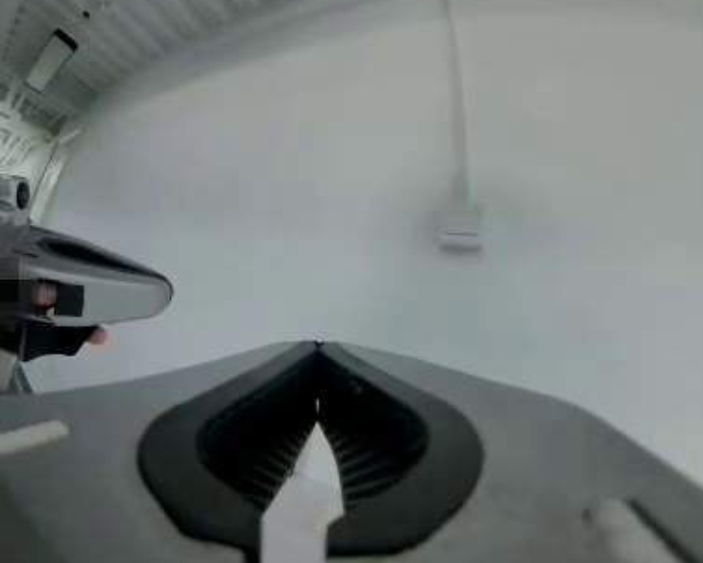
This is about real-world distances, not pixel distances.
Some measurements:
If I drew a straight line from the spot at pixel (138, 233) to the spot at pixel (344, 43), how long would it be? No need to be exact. ~1060 mm.
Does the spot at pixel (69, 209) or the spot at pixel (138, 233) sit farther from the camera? The spot at pixel (69, 209).
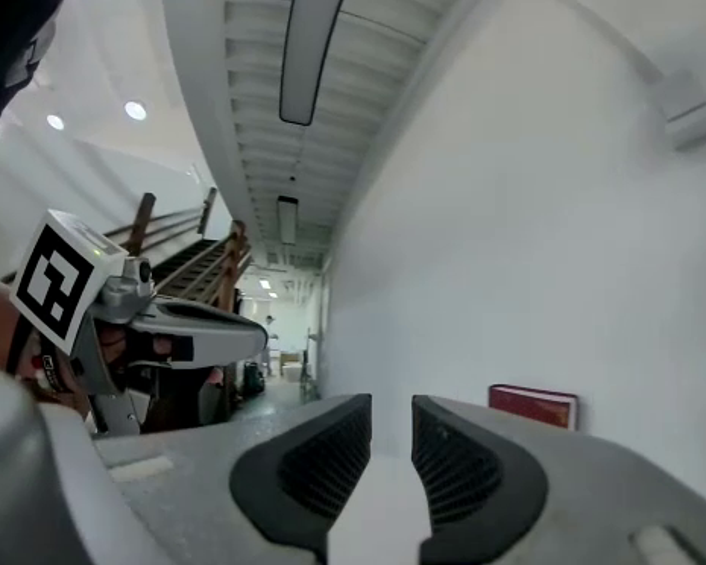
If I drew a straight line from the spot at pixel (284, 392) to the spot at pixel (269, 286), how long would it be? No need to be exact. ~2061 mm.
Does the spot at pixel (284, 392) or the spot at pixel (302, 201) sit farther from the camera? The spot at pixel (284, 392).
